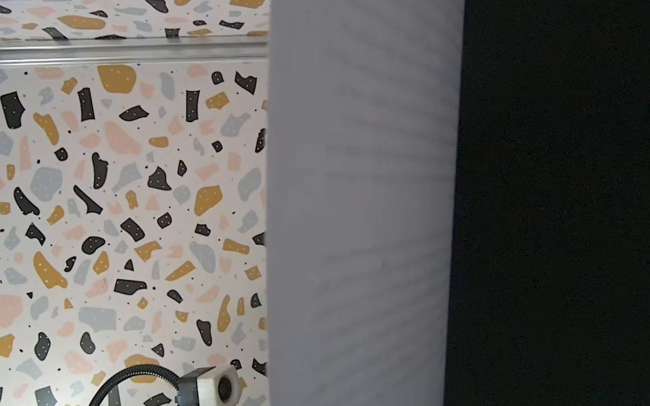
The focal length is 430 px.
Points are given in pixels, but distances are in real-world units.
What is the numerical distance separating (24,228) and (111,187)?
16.8cm

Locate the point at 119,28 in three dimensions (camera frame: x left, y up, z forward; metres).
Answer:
(0.328, 0.259, 0.655)

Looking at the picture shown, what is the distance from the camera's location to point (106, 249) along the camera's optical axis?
0.74m

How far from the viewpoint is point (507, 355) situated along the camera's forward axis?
183mm

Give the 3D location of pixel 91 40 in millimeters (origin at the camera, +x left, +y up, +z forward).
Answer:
(392, 254, 684)

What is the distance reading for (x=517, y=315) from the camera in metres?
0.17

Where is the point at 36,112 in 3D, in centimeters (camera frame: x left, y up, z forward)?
(50.3, 14.7, 69.8)

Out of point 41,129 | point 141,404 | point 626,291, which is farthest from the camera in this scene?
point 141,404

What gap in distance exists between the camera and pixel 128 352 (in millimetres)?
752

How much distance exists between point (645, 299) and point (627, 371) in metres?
0.02

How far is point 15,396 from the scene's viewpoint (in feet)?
2.35

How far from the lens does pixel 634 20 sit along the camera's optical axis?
0.12 m

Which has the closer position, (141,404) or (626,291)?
(626,291)

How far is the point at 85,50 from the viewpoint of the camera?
0.68 m

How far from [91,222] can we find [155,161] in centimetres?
15.5

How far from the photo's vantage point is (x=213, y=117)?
0.76 m

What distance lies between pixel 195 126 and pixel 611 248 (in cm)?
71.3

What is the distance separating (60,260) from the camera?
28.41 inches

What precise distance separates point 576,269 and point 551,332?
0.03m

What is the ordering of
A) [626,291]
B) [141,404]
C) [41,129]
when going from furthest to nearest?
[141,404]
[41,129]
[626,291]

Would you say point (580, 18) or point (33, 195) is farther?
point (33, 195)

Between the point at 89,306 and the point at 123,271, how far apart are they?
3.42 inches

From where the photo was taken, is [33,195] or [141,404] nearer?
[33,195]
